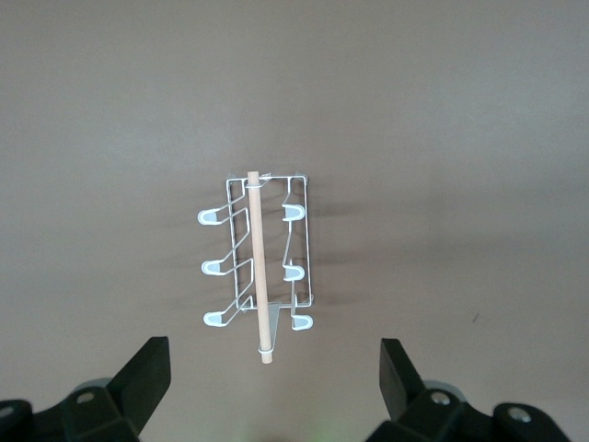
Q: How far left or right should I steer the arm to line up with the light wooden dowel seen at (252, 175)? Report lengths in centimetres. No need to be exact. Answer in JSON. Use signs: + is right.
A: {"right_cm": -4}
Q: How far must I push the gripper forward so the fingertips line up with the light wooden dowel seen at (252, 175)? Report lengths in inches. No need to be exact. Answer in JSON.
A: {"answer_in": 11}
